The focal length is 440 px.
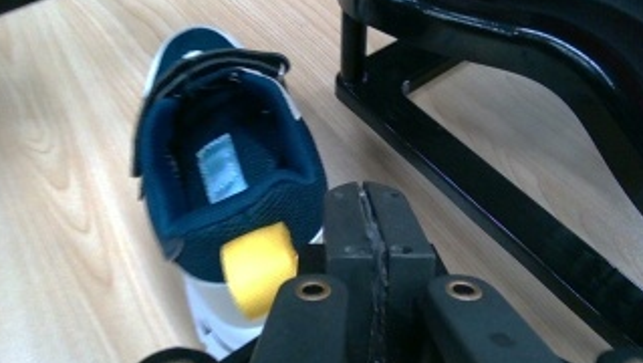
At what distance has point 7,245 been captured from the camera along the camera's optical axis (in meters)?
0.252

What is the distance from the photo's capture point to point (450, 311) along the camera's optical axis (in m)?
0.065

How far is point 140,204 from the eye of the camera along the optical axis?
26.4cm

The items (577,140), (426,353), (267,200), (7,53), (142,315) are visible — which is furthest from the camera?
(7,53)

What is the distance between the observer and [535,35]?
0.548 feet

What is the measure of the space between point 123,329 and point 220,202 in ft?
0.414

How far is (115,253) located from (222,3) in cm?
23.7

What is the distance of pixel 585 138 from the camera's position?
0.277 m

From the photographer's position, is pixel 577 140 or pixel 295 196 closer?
pixel 295 196

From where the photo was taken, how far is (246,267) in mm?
124

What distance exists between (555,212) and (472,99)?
95 mm

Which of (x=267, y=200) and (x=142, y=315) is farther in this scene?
(x=142, y=315)

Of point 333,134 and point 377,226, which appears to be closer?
point 377,226

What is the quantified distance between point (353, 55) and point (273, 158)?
0.124m

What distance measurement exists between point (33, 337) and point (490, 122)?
29.3cm

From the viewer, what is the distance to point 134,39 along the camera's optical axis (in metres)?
0.357

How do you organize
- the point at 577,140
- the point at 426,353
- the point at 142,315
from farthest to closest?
the point at 577,140 > the point at 142,315 > the point at 426,353

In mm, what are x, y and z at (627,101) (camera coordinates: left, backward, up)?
(-104, -147, 27)

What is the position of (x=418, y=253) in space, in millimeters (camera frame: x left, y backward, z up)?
(-17, -75, -12)

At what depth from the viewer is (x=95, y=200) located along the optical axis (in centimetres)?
26.7

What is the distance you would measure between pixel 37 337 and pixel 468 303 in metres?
0.236

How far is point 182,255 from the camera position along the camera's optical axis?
14.2 centimetres

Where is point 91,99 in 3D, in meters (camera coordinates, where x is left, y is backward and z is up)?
(0.167, -0.319, 0.059)
